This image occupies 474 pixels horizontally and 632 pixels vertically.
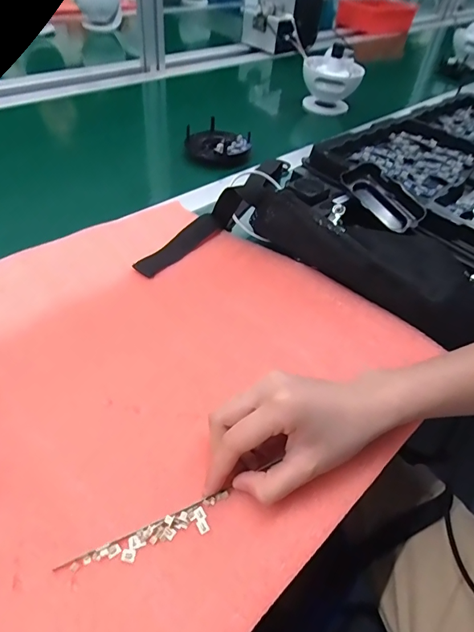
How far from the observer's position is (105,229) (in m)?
0.474

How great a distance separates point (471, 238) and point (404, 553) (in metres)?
0.368

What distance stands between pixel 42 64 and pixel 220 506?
127.8 centimetres

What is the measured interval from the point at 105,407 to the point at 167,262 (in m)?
0.179

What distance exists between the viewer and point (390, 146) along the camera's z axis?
0.666m

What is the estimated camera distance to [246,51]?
1.253 metres

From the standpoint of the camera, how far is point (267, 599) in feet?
0.794

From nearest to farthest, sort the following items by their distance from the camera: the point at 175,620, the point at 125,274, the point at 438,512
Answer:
the point at 175,620 → the point at 125,274 → the point at 438,512

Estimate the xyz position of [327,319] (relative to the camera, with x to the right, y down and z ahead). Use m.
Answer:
(0.088, 0.004, 0.398)

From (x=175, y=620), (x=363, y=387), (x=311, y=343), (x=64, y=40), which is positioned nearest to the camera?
(x=175, y=620)

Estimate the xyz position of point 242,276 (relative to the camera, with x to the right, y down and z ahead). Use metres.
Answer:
(0.006, -0.042, 0.436)

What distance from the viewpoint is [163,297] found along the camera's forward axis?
0.403 metres

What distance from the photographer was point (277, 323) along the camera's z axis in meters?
0.395

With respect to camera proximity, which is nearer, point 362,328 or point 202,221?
point 362,328

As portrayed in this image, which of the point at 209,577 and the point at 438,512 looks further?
the point at 438,512

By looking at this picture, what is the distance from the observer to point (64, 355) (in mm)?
348

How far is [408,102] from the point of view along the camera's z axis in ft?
4.968

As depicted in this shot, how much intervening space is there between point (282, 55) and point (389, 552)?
113.6cm

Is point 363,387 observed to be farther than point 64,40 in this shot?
No

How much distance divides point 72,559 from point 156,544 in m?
0.050

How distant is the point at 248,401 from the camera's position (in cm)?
27.4

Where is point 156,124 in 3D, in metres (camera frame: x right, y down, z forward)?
(-0.200, -0.477, 1.017)

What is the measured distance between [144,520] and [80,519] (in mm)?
41
